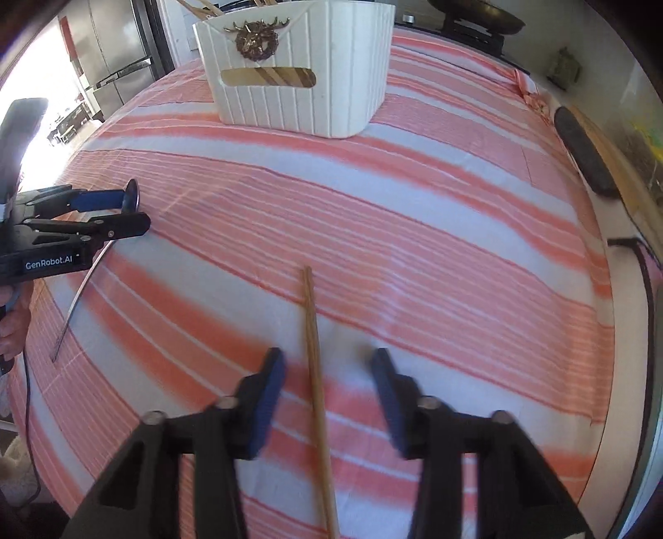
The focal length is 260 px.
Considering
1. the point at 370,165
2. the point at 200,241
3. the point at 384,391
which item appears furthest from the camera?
the point at 370,165

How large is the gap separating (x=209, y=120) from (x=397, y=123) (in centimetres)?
20.1

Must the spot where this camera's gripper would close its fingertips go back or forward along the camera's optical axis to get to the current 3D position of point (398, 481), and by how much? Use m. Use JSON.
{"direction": "back", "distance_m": 0.034}

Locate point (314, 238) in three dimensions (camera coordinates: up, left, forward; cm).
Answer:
(2.9, 0.8, 15.0)

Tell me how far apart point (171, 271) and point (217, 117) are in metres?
0.193

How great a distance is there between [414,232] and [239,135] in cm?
18.0

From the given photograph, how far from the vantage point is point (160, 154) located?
0.648ft

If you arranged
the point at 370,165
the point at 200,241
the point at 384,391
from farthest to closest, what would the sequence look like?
the point at 370,165, the point at 200,241, the point at 384,391

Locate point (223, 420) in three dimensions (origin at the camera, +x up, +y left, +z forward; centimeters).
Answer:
(-4.2, 3.2, 6.7)

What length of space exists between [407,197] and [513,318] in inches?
4.20

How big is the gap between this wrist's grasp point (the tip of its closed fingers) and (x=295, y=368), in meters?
0.019

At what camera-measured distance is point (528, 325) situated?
4.86 inches

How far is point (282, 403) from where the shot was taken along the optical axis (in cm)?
11.4

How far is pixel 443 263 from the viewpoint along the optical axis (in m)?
0.142

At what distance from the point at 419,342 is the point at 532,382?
3.28 inches

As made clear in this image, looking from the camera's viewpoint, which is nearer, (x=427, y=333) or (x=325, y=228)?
(x=427, y=333)

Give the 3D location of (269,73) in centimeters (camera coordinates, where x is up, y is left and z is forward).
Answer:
(16.7, 4.5, 14.4)

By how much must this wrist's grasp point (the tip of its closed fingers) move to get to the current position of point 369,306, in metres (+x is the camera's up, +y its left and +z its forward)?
(0.026, -0.021, 0.003)

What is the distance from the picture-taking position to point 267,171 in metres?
0.174

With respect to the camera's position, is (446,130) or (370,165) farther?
(446,130)

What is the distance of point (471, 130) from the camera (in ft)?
0.666

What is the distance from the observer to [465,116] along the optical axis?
0.710 ft

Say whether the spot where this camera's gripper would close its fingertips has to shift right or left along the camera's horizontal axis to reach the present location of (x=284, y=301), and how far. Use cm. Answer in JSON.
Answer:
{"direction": "left", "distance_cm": 2.4}

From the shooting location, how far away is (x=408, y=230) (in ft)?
0.496

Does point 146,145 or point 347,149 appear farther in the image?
point 146,145

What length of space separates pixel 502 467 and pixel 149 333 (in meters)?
0.177

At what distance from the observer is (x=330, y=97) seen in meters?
0.153
